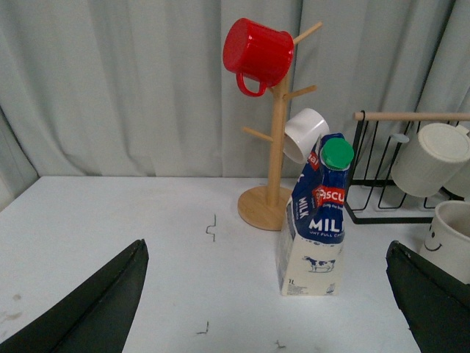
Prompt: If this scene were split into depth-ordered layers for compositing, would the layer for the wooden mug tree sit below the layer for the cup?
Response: Yes.

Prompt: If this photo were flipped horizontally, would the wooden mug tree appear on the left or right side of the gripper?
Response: Left.

